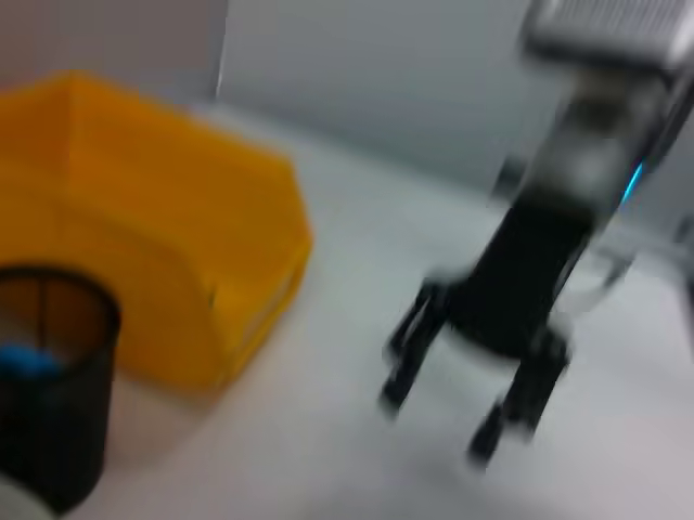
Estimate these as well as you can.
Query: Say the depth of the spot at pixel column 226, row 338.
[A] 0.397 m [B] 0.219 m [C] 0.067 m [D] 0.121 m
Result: [A] 0.397 m
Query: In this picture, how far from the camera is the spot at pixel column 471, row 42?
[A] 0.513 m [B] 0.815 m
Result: [B] 0.815 m
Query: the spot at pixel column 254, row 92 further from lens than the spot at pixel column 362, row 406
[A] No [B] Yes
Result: [B] Yes
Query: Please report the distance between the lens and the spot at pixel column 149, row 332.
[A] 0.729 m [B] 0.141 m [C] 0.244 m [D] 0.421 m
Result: [D] 0.421 m
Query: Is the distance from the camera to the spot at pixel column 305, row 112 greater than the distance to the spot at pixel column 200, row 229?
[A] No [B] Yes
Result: [B] Yes
